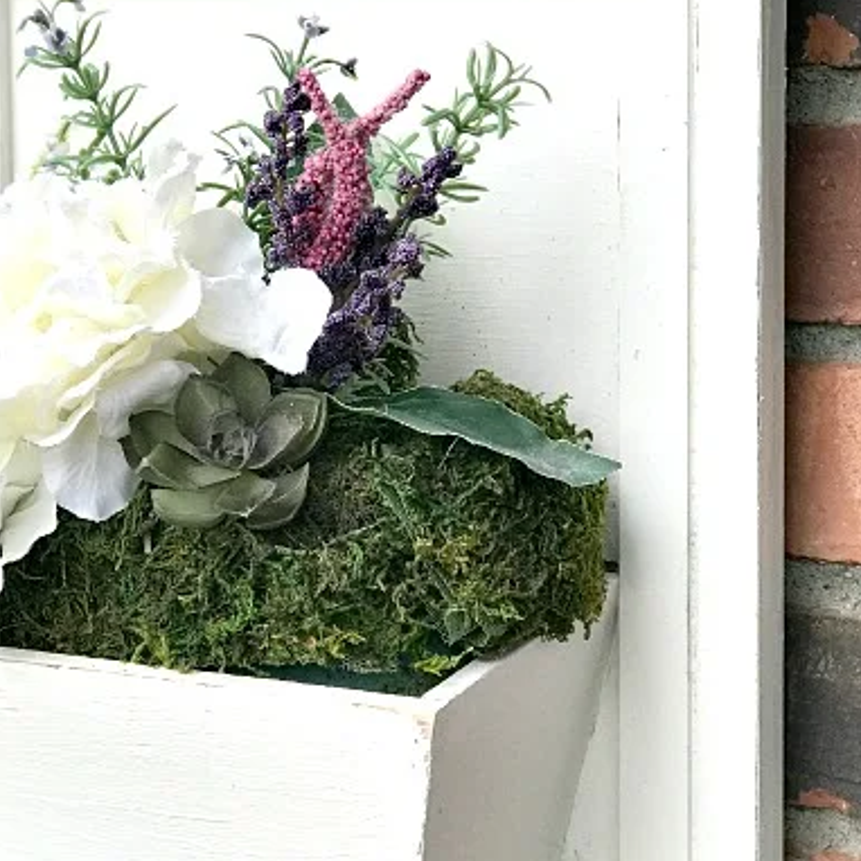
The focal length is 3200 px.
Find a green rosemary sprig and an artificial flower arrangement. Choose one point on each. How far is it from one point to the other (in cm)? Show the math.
Green rosemary sprig: pixel (89, 100), depth ≈ 106.6 cm
Artificial flower arrangement: pixel (201, 397), depth ≈ 100.6 cm
Gap in the image plane ≈ 10.6 cm
Depth gap = 106.6 − 100.6 = 6.0 cm
Distance = √(gap in the image plane² + depth gap²) = √(10.6² + 6.0²) = 12.2 cm
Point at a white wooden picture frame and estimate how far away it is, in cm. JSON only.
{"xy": [535, 260], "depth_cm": 109.1}
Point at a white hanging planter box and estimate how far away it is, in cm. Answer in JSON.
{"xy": [217, 799], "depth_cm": 102.0}
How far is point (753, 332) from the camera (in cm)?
104.9
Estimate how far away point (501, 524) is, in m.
1.00
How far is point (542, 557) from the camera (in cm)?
101.6
